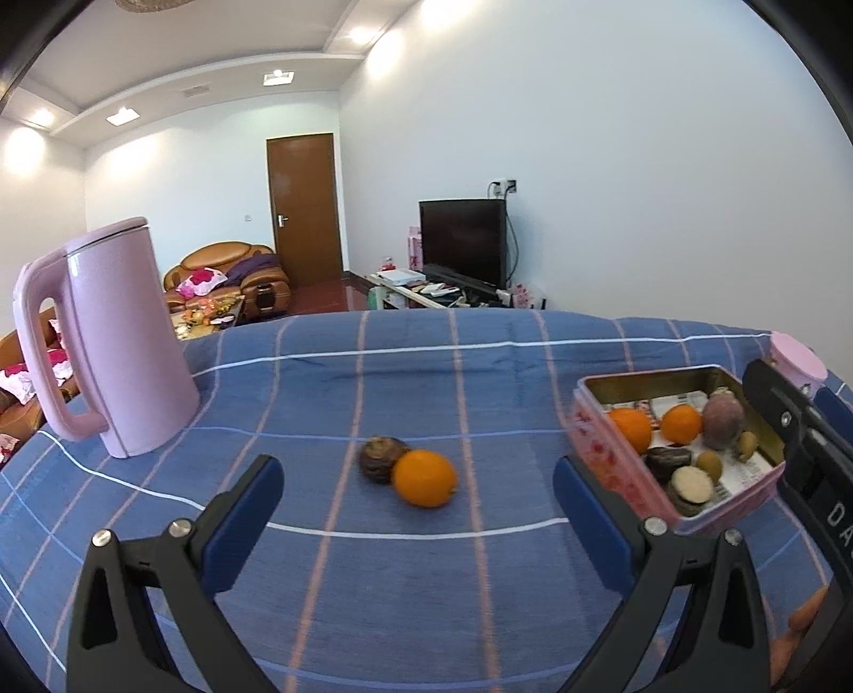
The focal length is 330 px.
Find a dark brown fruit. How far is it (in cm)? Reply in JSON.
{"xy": [380, 459], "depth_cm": 21.1}
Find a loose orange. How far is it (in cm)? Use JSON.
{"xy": [425, 478], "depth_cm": 18.5}
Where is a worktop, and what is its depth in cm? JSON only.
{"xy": [426, 373], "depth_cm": 29.7}
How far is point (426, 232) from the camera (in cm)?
197.2
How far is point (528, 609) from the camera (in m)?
0.124
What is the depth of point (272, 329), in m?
0.335
